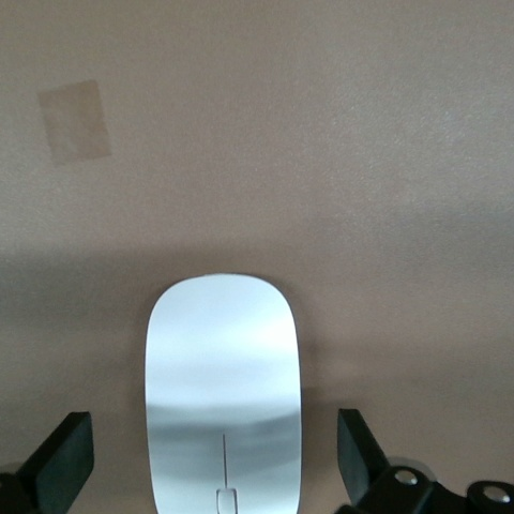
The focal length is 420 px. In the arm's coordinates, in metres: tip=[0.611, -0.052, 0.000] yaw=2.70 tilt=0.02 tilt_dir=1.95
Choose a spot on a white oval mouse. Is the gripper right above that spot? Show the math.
White oval mouse: at (222, 392)
Spot straight below the gripper: (217, 418)
Error right in the picture: about 0.002 m
Error up in the picture: about 0.014 m
Picture right, in the arm's axes = (cos(yaw), sin(yaw)) = (cos(2.70), sin(2.70)) = (-0.904, 0.427)
Picture up, in the arm's axes = (-sin(yaw), cos(yaw)) = (-0.427, -0.904)
Move = error right * picture right + error up * picture up = 0.002 * (-0.904, 0.427) + 0.014 * (-0.427, -0.904) = (-0.008, -0.012) m
Target = tip + move = (0.611, -0.052) + (-0.008, -0.012) = (0.603, -0.064) m
Distance to move = sqrt((-0.008)^2 + (-0.012)^2) = 0.014 m
Lined up (within 0.02 m)? 0.014 < 0.02, so yes
